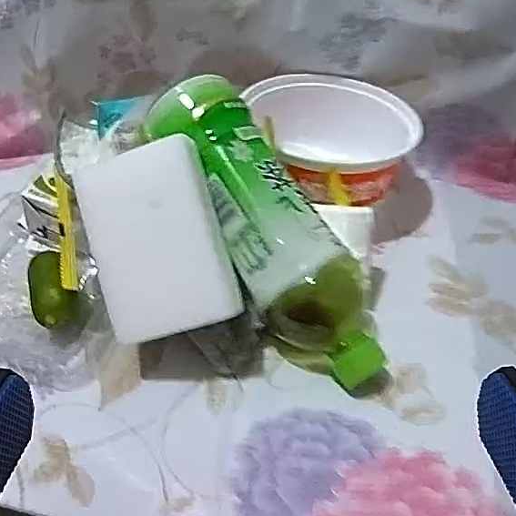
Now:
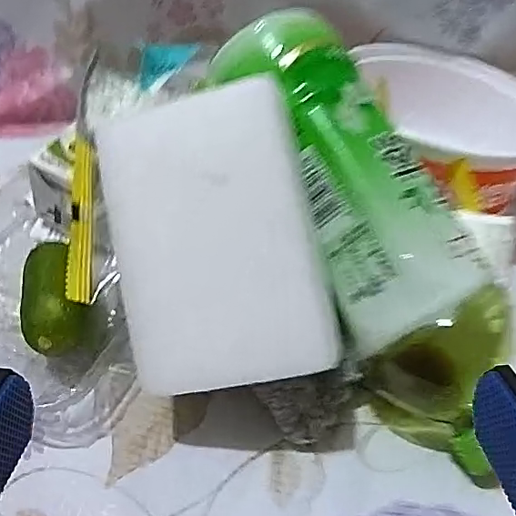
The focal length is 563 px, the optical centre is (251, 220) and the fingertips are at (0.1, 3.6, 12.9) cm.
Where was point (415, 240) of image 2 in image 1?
[286, 230]
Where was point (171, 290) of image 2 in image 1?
[130, 277]
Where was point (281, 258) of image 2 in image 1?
[198, 250]
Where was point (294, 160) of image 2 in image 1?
[203, 187]
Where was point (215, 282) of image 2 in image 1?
[158, 268]
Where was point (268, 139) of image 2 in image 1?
[185, 175]
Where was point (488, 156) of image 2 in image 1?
[354, 163]
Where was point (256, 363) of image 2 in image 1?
[187, 318]
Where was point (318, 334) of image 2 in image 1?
[226, 297]
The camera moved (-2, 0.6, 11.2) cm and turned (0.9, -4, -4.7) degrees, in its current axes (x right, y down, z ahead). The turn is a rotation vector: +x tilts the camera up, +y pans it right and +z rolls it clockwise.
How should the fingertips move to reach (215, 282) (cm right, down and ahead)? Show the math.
Match in image 1: (158, 268)
Lens distortion: too large to triangulate
Depth ≈ 18.5 cm
Right of the camera = (x − centre x) × depth ÷ focal length = (215 − 251) × 18.5 ÷ 563 = -1.2 cm
Down from the camera = (y − centre y) × depth ÷ focal length = (282 − 220) × 18.5 ÷ 563 = 2.0 cm
From the fingertips = (right, down, depth) − fingertips = (-1.2, 2.0, 18.5) − (0.1, 3.6, 12.9) = (-1.3, -1.6, 5.6) cm
If I closed now, would that point be between the fingertips? no
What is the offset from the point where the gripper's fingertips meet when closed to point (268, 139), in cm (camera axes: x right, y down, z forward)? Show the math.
Match in image 1: (185, 175)
Lens distortion: small
Without the rotation = (185, 175) rotated by (-0.9, 4, 4.7) degrees = (228, 180)
Parallax in y = 180 − 139 = 41 px
Pixels from centre = 180 − 220 = -40 px
Depth = (focal length × move down − pixels from centre × move ahead) ÷ parallax = (563 × 0.6 − (-40) × 11.2) ÷ 41 = (337.8 − (-448)) ÷ 41 = 785.8 ÷ 41 = 19.2 cm
Right of the camera = (x − centre x) × depth ÷ focal length = (268 − 251) × 19.2 ÷ 563 = 0.6 cm
Down from the camera = (y − centre y) × depth ÷ focal length = (139 − 220) × 19.2 ÷ 563 = -2.8 cm
From the fingertips = (right, down, depth) − fingertips = (0.6, -2.8, 19.2) − (0.1, 3.6, 12.9) = (0.5, -6.4, 6.3) cm
If I closed now, would that point be between the fingertips? no
